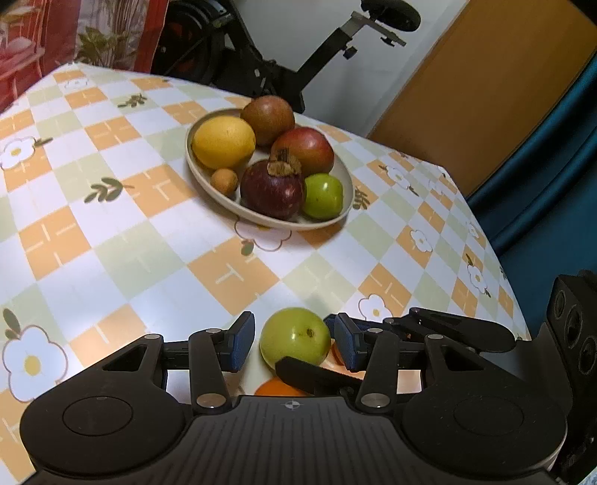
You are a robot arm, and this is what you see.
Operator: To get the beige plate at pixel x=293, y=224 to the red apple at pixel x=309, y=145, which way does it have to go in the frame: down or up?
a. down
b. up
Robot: b
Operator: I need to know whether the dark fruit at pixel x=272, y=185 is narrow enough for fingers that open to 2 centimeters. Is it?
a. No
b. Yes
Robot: a
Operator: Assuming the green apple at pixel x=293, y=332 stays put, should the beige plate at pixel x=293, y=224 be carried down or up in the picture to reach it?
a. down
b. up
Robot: a
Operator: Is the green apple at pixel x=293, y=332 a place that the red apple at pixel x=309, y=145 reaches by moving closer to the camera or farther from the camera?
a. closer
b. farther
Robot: a
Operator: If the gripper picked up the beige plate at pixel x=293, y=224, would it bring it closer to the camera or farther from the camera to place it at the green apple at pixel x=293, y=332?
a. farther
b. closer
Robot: b
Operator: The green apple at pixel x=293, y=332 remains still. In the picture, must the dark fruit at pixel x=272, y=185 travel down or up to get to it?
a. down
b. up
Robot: a
